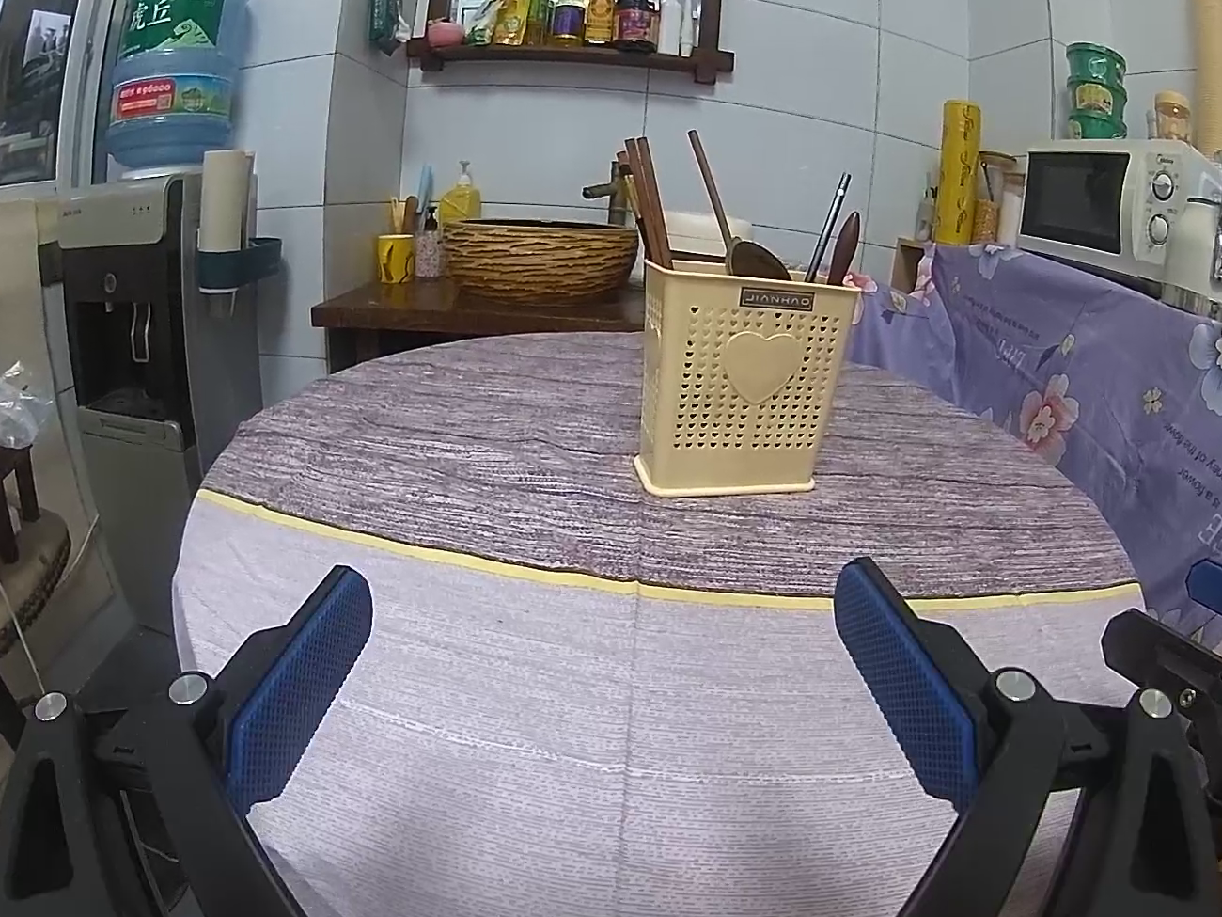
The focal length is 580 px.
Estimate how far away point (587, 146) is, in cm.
127.7
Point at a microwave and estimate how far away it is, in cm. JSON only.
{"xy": [1073, 201], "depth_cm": 76.5}
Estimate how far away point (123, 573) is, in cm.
88.0
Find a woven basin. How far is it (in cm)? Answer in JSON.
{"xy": [509, 260], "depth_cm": 95.2}
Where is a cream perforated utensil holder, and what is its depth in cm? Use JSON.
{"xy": [740, 358], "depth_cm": 36.3}
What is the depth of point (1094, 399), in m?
0.61
